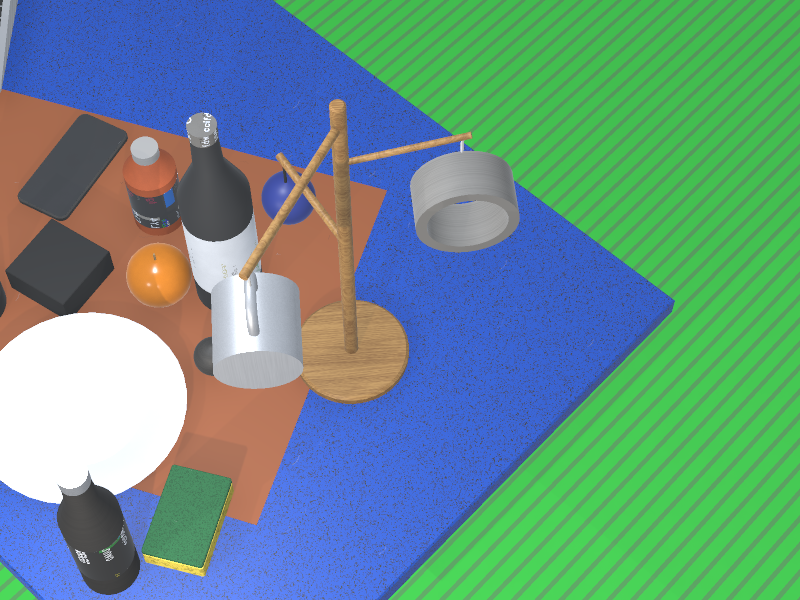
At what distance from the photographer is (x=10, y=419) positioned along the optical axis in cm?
174.4

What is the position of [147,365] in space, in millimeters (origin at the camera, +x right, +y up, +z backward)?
(-275, -71, -1774)

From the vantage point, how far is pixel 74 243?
1821 millimetres

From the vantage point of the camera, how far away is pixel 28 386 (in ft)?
5.798

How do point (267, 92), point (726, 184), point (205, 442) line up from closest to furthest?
1. point (205, 442)
2. point (267, 92)
3. point (726, 184)

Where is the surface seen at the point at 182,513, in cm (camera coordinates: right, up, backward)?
(-22.2, -21.8, -166.4)

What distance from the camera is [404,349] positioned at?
1.779 metres

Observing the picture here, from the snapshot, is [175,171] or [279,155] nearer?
[279,155]

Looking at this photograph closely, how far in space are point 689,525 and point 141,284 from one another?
3.660 ft

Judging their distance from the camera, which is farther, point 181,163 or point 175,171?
point 181,163

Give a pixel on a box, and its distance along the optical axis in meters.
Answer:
(60, 269), 1.803 meters

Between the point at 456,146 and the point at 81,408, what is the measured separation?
540mm

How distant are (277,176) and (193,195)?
3.54 inches

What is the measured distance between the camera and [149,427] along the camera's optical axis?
68.40 inches

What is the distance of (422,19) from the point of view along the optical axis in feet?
10.000

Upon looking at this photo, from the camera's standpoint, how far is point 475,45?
9.896 feet

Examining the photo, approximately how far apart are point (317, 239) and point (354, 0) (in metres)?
1.302

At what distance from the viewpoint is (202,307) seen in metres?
1.823
